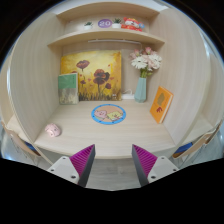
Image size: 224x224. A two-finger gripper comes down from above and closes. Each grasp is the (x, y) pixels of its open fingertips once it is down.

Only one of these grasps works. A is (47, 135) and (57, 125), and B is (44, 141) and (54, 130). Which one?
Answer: A

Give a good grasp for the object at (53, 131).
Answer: [[48, 136], [58, 126]]

